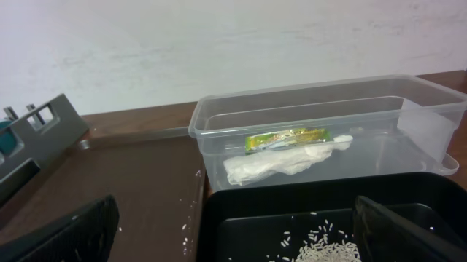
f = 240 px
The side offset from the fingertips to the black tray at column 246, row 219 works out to 1.8 centimetres right.
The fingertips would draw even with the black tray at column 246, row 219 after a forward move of 14.4 centimetres.
